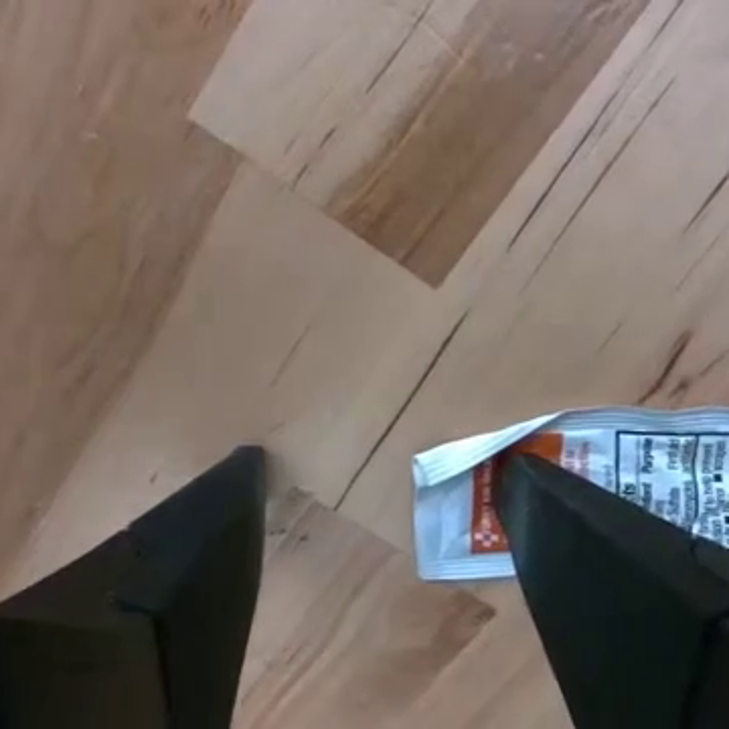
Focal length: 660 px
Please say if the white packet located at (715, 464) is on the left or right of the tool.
right

